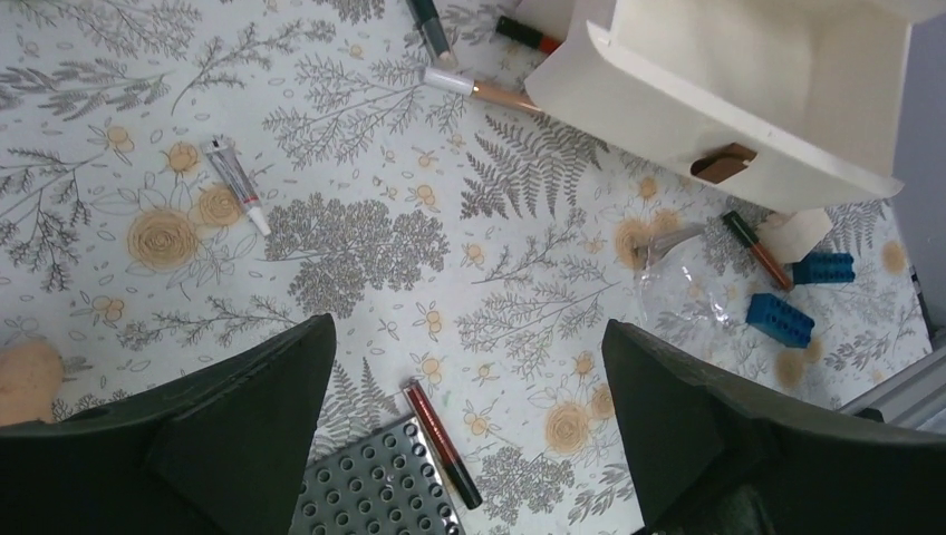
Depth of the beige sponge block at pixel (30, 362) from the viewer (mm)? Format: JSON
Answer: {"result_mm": 257}
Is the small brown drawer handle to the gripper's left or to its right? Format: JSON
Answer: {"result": "right"}
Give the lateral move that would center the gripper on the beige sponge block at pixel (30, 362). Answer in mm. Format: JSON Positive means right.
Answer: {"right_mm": -239}
